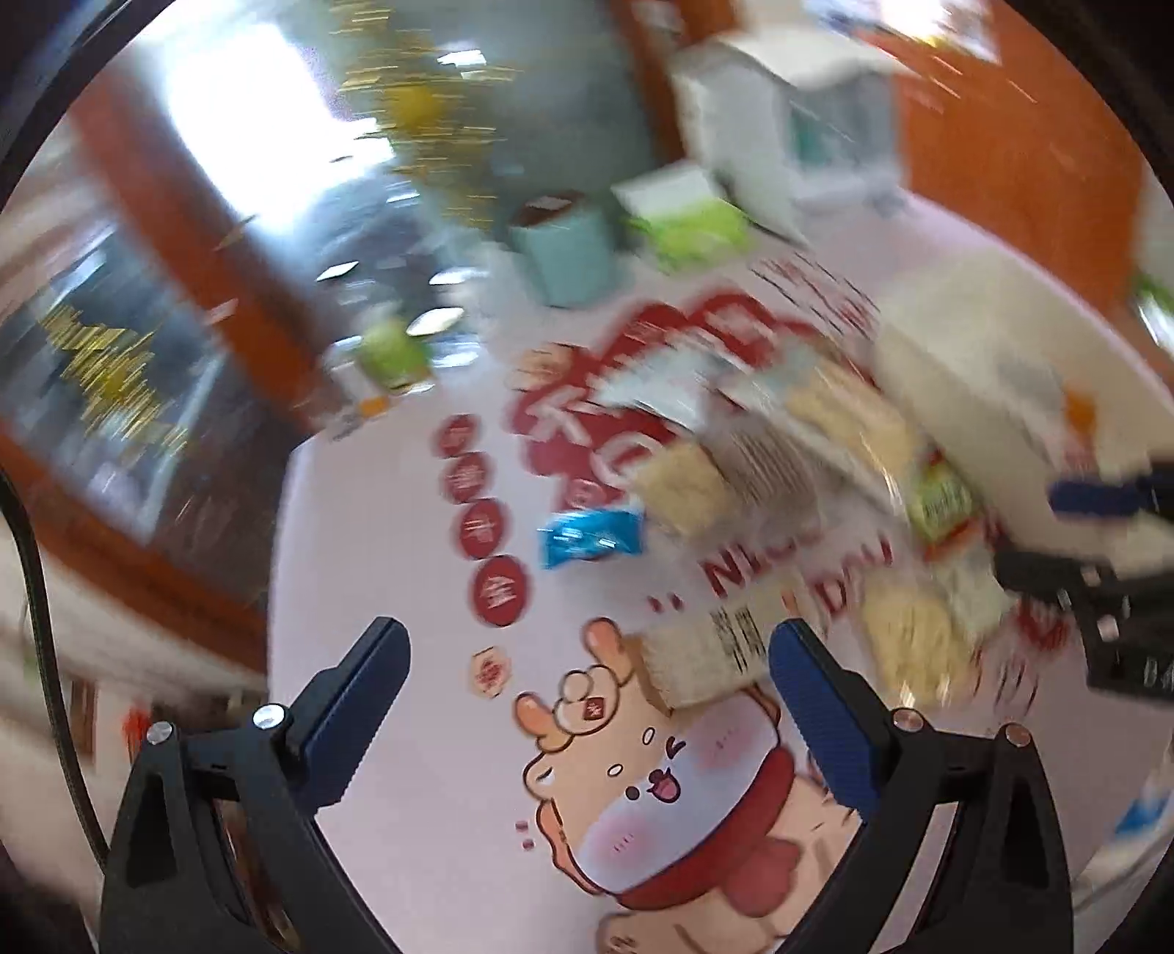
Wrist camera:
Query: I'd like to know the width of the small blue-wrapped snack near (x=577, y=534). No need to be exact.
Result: 4 centimeters.
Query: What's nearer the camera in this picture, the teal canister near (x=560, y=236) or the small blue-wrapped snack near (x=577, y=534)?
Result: The small blue-wrapped snack.
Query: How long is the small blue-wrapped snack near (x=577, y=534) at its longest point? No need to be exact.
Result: 8 centimeters.
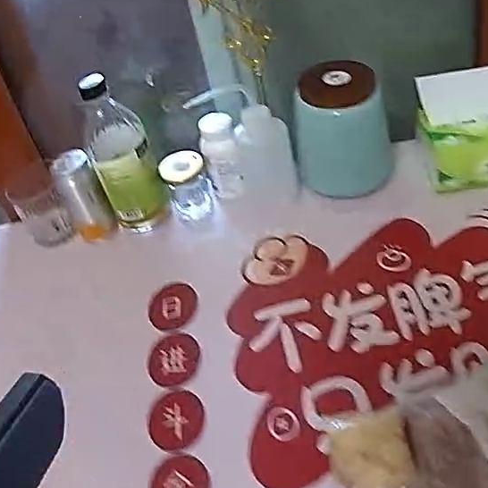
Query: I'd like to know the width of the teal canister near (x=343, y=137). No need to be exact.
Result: 10 centimeters.
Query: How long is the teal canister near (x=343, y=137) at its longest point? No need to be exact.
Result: 16 centimeters.
